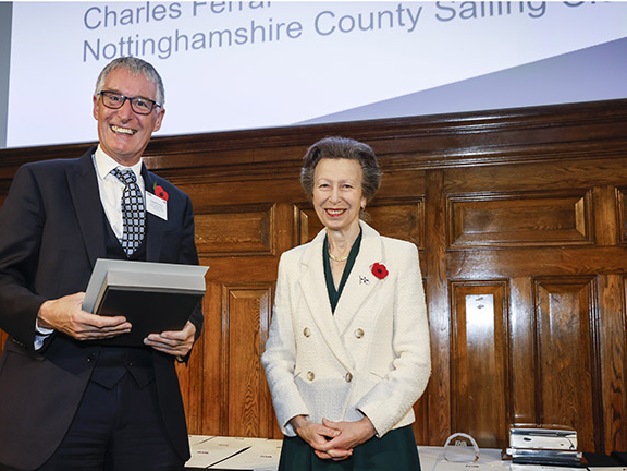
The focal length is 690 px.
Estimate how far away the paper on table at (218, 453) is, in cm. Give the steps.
Edges: (186, 464), (248, 438)
True size ≈ 34.3 cm
Size in the image = √((248 - 186)² + (464 - 438)²) = 67 px
Distance = focal length · true size / size in the image = 690 · 34.3 / 67 = 353.2 cm
